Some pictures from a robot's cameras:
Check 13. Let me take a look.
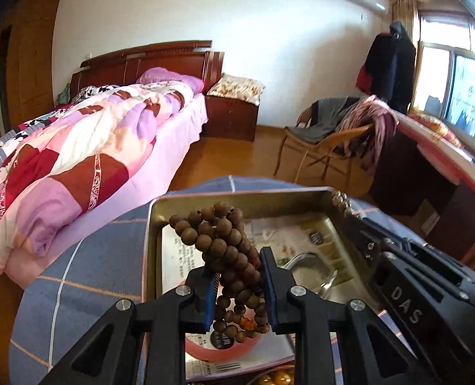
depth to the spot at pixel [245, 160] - 1709 millimetres.
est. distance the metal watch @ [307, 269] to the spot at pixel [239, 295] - 108 millimetres.
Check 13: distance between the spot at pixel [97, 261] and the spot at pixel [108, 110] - 723 millimetres.
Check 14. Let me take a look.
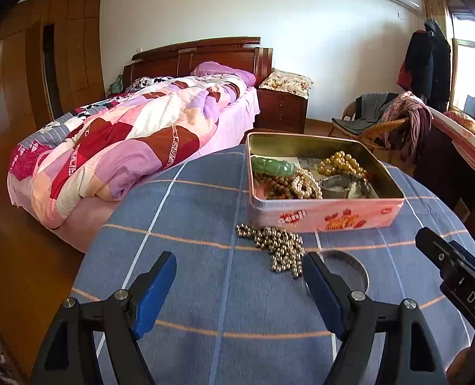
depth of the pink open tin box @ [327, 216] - 191 millimetres.
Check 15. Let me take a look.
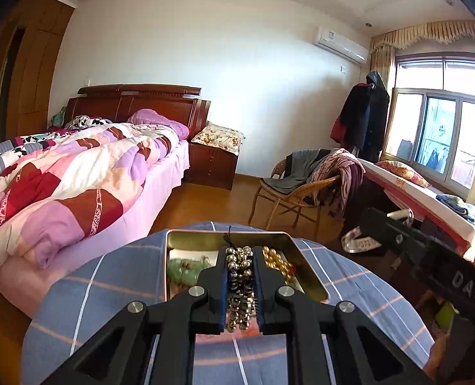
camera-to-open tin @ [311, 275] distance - 250 millimetres.
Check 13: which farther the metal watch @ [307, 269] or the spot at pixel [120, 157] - The spot at pixel [120, 157].
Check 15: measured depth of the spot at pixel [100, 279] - 194 millimetres.
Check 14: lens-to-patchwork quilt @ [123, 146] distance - 484 millimetres.
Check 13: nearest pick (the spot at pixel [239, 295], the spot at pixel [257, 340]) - The spot at pixel [239, 295].
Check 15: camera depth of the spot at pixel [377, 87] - 1678 millimetres.
